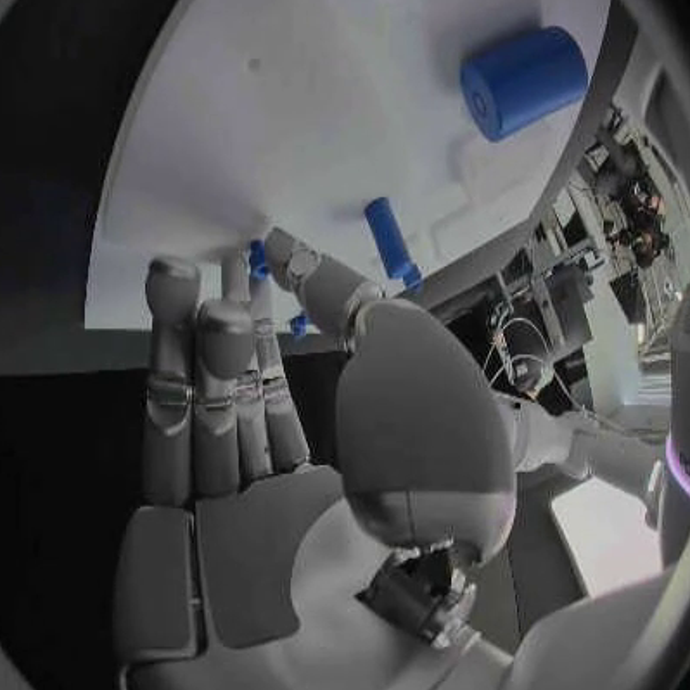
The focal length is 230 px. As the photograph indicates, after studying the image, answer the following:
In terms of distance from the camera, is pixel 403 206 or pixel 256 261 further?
pixel 403 206

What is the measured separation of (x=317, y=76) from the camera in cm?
5.8

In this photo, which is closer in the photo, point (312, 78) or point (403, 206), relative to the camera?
point (312, 78)

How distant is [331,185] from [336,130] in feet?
0.09

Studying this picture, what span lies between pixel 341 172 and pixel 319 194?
0.01 metres

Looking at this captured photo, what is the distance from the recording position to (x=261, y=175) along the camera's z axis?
85 mm

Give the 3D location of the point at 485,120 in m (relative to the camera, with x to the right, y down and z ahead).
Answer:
(0.071, -0.085, 0.081)

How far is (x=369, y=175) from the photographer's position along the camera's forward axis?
11.6 cm

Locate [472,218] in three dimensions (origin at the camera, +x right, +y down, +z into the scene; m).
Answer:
(0.140, -0.105, 0.216)

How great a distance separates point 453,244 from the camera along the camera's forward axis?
0.896 feet

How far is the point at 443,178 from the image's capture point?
0.477ft

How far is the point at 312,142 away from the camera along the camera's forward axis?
8.2 centimetres

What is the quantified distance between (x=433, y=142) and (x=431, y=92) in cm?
3.3

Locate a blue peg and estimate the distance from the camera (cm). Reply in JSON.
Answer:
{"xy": [389, 236], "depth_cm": 12.3}

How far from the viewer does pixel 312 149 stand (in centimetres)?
8.5

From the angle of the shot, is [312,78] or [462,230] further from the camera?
[462,230]

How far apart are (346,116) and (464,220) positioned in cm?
18.5

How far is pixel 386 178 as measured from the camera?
124mm
